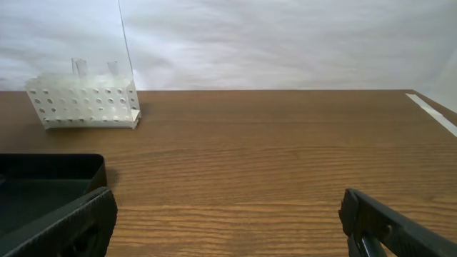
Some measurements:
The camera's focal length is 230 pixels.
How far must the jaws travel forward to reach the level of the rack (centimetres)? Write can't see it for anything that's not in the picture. About 29.8 centimeters.
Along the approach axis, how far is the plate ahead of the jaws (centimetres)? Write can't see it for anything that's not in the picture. can't see it
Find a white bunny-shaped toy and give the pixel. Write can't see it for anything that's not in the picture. can't see it
